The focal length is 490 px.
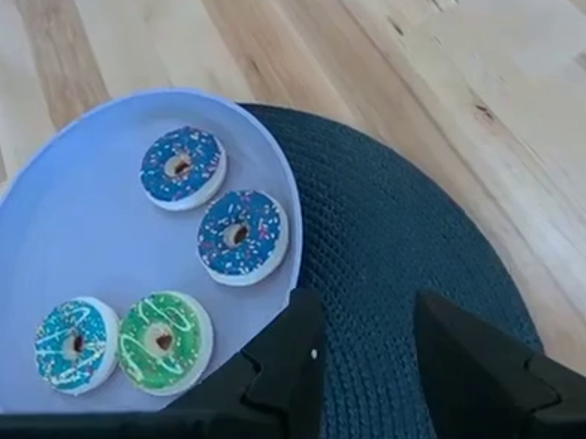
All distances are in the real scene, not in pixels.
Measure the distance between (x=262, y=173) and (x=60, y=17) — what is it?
24.5 cm

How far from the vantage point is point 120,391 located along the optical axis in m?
0.247

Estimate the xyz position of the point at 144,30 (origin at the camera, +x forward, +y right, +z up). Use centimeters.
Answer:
(35.1, -10.5, 13.4)

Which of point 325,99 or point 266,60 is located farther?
point 266,60

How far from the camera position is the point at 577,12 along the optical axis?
9.80 inches

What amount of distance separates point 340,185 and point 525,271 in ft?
0.327

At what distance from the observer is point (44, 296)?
282 mm

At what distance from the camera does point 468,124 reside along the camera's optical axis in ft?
0.813

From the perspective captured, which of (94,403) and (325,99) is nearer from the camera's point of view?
(94,403)

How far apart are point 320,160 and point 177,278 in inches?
3.92

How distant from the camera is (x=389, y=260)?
0.764 ft

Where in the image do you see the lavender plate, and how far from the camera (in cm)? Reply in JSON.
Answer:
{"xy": [68, 238], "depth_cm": 29.4}

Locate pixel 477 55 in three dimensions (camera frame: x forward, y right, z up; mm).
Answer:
(259, 101, 89)

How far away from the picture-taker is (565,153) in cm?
22.7

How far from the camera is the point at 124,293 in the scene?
0.268 meters

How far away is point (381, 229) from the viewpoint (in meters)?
0.239

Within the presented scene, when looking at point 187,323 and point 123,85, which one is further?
point 123,85

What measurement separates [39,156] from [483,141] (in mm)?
256
